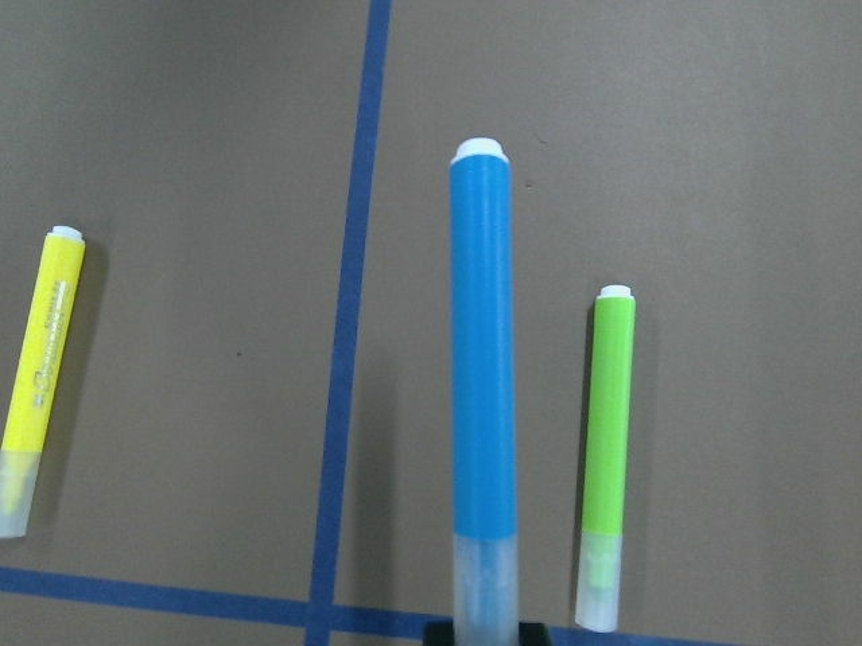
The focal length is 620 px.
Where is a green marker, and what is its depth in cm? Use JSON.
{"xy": [606, 456], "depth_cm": 24.0}
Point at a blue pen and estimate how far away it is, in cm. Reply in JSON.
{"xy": [482, 350], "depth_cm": 14.6}
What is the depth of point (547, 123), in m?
0.278
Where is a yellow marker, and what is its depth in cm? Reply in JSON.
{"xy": [42, 385], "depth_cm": 26.2}
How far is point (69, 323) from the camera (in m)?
0.278
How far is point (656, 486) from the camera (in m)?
0.248
